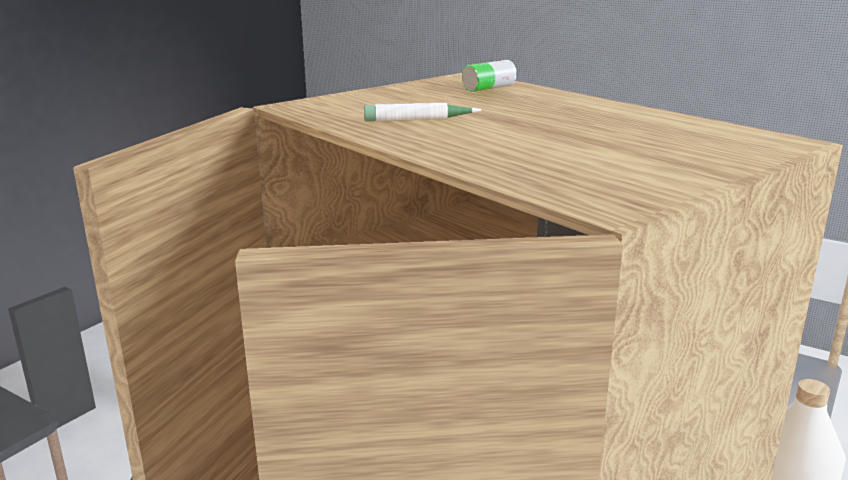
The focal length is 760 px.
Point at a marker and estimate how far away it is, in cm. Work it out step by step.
Position in the image: (414, 111)
Opposite edges: (364, 113), (480, 110)
Size in pixels = sqrt((480 - 364)^2 + (113 - 110)^2) = 116 px
True size ≈ 9.8 cm
Distance from the camera = focal length * true size / size in pixels = 760 * 9.8 / 116 = 64.2 cm
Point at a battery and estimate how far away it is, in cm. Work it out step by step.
Position in the image: (488, 75)
Opposite edges: (462, 79), (515, 72)
Size in pixels = sqrt((515 - 462)^2 + (79 - 72)^2) = 53 px
True size ≈ 5.6 cm
Distance from the camera = focal length * true size / size in pixels = 760 * 5.6 / 53 = 80.3 cm
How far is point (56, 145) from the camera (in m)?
3.148
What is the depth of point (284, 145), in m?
0.715
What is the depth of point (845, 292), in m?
2.199
